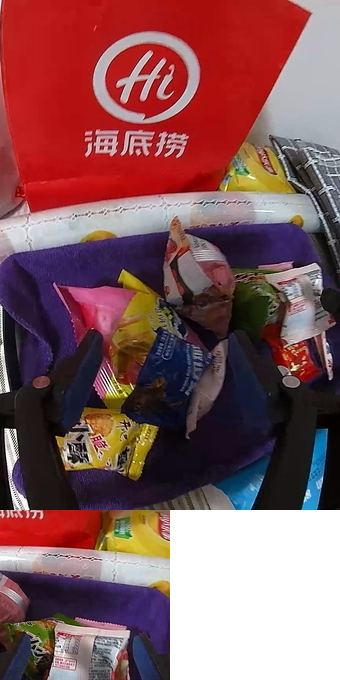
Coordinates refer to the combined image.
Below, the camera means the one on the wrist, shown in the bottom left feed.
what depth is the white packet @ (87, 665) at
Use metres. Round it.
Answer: 0.15
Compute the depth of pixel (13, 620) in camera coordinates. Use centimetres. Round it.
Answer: 18
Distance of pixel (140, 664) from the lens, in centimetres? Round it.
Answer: 10
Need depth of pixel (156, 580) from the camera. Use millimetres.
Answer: 216
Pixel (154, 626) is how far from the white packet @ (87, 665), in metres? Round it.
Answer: 0.08
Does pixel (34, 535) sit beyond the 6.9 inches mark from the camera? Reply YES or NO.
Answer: YES
